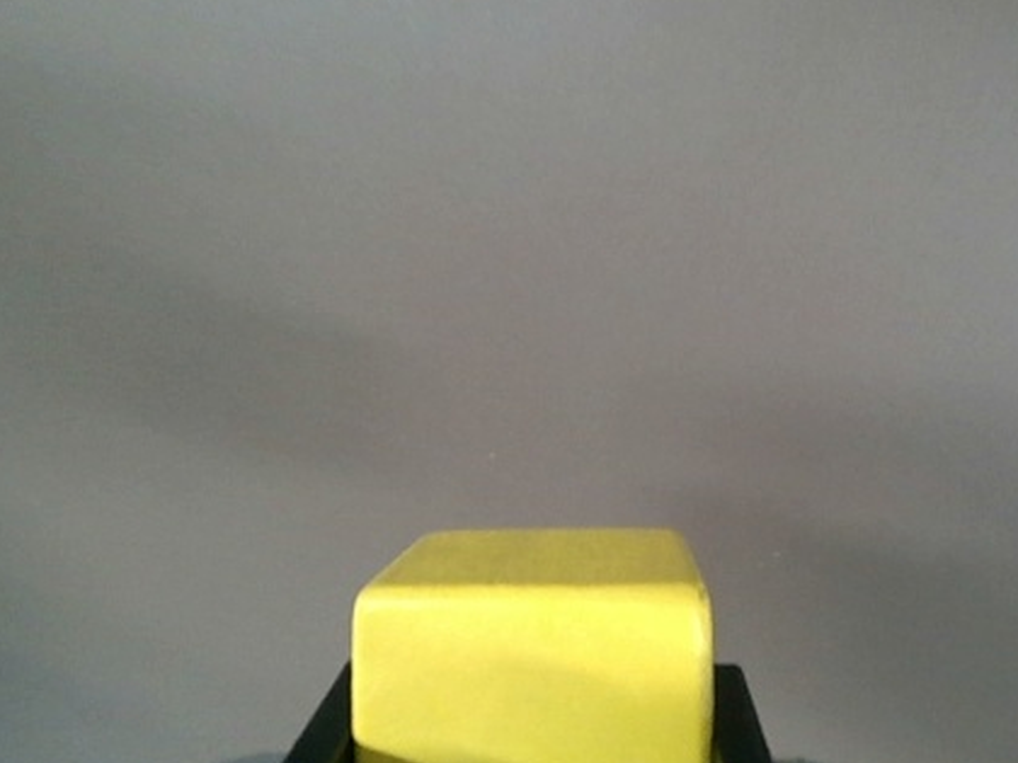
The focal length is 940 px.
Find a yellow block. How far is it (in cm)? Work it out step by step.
Position in the image: (534, 667)
Edges: (355, 735), (708, 735)
Size in pixels = 708 − 355 = 353 px
Actual size ≈ 4.8 cm
Distance = focal length × actual size / size in pixels = 940 × 4.8 / 353 = 12.8 cm
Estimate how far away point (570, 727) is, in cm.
12.6
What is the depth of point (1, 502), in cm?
39.0
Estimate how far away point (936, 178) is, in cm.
32.5
